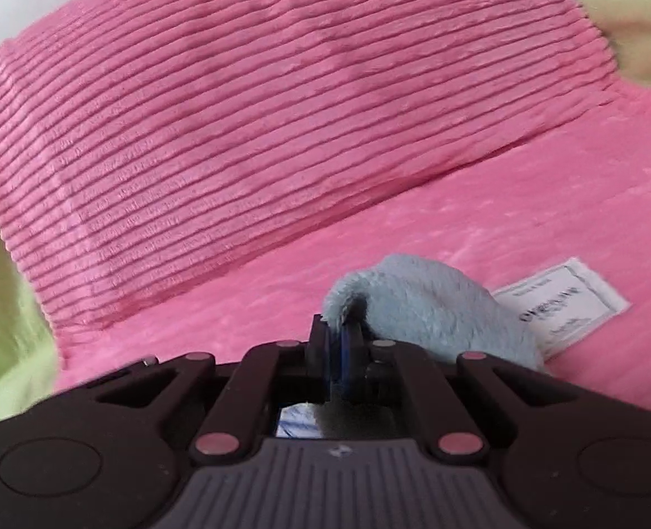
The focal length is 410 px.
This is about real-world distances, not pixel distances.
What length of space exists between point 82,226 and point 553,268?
1.569ft

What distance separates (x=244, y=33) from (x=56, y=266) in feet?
1.19

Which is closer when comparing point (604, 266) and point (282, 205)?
point (604, 266)

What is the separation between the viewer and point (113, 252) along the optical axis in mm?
449

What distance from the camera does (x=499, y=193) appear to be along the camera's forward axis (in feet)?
1.08

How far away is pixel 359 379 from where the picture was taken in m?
0.10

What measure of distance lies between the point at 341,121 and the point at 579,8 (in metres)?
0.36

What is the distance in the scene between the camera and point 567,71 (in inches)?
16.19

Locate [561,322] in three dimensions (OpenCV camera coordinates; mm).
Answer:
(127, 34, 201)

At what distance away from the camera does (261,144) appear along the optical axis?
0.43m

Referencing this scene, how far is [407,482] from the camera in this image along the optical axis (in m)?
0.05

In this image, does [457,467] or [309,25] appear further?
[309,25]

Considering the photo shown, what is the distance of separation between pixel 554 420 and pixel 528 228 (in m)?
0.25

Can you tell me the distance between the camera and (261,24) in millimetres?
417

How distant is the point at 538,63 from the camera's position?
418mm

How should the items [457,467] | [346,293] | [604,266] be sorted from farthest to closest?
1. [604,266]
2. [346,293]
3. [457,467]

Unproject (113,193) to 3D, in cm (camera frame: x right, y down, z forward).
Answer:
(-24.1, -7.7, 43.0)

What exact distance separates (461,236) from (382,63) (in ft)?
0.79

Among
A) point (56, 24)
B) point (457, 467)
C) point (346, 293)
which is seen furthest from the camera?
point (56, 24)

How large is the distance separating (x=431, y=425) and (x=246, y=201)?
404mm

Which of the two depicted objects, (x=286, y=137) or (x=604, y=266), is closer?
(x=604, y=266)

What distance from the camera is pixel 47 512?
0.04m

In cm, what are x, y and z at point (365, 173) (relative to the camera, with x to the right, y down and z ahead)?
(4.2, -9.6, 43.9)
